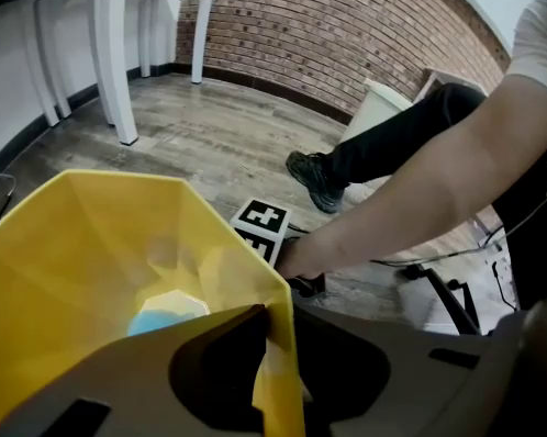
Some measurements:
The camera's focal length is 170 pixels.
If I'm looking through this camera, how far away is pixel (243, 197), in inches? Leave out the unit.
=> 19.3
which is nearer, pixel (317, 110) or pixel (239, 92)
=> pixel (239, 92)
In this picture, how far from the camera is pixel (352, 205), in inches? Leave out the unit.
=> 25.4
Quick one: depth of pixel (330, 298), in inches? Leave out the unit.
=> 15.1
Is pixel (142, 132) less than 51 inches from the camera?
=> Yes
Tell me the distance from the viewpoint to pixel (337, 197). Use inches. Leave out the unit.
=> 21.9
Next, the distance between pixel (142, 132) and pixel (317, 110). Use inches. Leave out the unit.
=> 47.9
